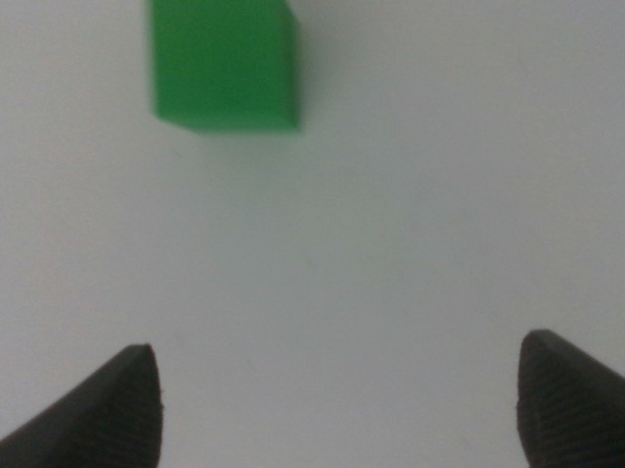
Horizontally, the cube at (224, 63) is offset from the gripper to the left.
Seen from the camera, the cube at (224, 63) lies at a depth of 8.2 inches.
Going by the hand-eye camera, the hand must shift toward the cube at (224, 63) up.
